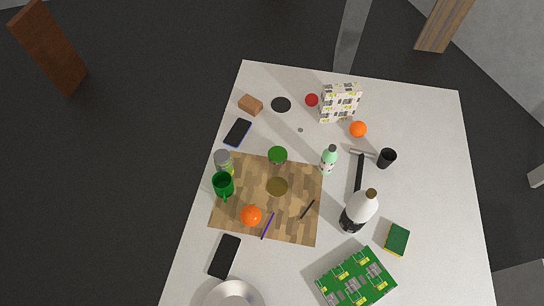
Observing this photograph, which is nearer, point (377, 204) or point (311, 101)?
point (377, 204)

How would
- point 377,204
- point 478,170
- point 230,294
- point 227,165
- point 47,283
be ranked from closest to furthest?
1. point 377,204
2. point 230,294
3. point 227,165
4. point 47,283
5. point 478,170

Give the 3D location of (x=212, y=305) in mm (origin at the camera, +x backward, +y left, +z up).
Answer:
(-1013, 198, -512)

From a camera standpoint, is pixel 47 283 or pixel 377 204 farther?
pixel 47 283

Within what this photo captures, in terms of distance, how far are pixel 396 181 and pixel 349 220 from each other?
37.1 cm

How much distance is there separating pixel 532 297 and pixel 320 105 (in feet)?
4.217

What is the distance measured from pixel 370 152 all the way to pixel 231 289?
79.1 cm

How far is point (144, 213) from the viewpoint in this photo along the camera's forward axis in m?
2.164

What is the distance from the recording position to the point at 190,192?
225.3 centimetres

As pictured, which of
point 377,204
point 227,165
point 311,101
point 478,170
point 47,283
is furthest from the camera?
point 478,170

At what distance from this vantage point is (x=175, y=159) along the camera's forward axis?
2396 mm

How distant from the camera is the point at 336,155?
118.0 centimetres

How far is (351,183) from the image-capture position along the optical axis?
1267 millimetres

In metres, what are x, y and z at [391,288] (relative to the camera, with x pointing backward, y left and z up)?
(-1.028, -0.408, -0.462)

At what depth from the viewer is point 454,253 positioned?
1.124m

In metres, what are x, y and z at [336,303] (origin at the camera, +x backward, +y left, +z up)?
(-1.002, -0.214, -0.500)

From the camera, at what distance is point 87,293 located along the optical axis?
188.9 centimetres

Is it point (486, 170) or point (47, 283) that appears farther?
point (486, 170)

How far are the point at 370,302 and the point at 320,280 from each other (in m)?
0.174

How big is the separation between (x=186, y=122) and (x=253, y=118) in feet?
4.340

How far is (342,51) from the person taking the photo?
2.691 m

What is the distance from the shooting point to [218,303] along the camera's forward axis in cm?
102.1

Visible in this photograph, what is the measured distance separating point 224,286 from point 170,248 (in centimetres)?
114.7
